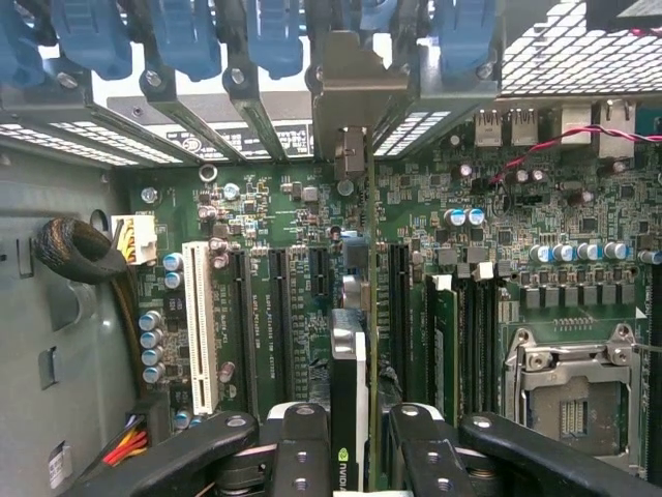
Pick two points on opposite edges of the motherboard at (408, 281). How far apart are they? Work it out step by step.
True span ≈ 26.3 cm
Opposite edges: (159, 251), (649, 311)
Span in pixels = √((649 − 159)² + (311 − 251)²) = 494 px
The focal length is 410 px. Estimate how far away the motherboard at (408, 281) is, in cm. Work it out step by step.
Distance = focal length × true span / span in pixels = 410 × 26.3 / 494 = 21.8 cm
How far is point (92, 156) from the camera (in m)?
0.165
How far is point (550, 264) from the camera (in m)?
0.216
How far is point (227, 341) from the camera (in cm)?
21.2
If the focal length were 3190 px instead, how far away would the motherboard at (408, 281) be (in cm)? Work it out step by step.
Distance = focal length × true span / span in pixels = 3190 × 26.3 / 494 = 169.8 cm
